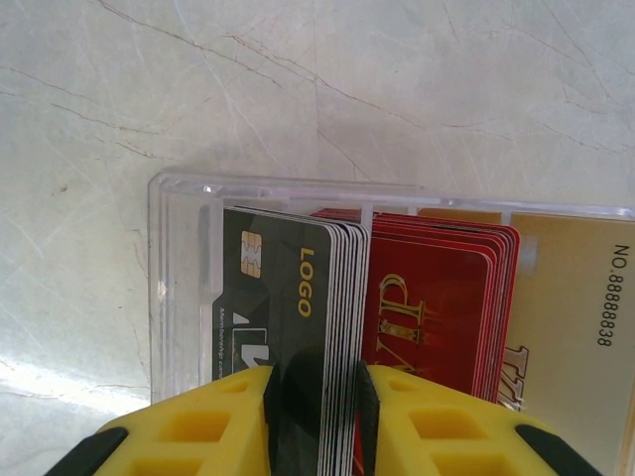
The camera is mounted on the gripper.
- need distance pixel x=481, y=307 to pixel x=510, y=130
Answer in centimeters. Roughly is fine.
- 9 cm
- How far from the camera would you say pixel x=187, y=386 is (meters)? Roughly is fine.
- 0.14 m
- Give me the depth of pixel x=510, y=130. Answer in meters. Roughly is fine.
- 0.16 m
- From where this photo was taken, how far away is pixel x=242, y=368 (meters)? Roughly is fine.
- 0.10 m
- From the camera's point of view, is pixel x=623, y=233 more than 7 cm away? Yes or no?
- yes
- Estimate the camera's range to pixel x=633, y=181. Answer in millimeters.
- 179 mm
